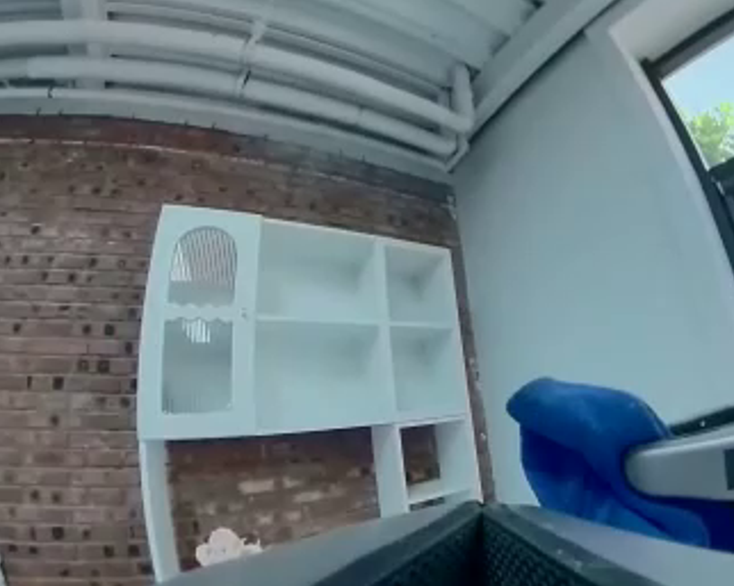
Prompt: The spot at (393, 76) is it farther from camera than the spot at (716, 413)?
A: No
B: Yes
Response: B

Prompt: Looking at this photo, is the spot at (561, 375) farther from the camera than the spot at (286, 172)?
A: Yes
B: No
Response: B

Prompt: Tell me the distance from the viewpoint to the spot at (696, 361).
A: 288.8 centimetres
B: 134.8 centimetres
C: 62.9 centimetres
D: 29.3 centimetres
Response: C

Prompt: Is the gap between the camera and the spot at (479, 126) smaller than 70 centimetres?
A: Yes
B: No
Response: B

